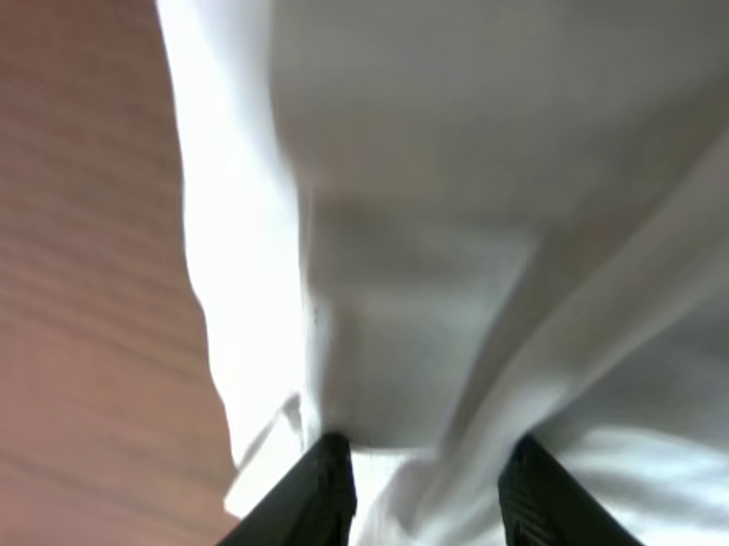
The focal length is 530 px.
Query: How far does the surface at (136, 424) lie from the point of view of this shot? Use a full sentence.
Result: The surface at (136, 424) sits 130 mm from the camera.
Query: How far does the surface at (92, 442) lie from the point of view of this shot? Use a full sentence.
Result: The surface at (92, 442) sits 143 mm from the camera.
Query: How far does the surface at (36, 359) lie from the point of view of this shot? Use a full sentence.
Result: The surface at (36, 359) sits 124 mm from the camera.
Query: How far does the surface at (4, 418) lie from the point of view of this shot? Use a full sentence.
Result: The surface at (4, 418) sits 148 mm from the camera.
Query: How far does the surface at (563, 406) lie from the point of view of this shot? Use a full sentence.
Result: The surface at (563, 406) sits 91 mm from the camera.
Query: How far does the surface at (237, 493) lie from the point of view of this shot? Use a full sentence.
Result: The surface at (237, 493) sits 137 mm from the camera.
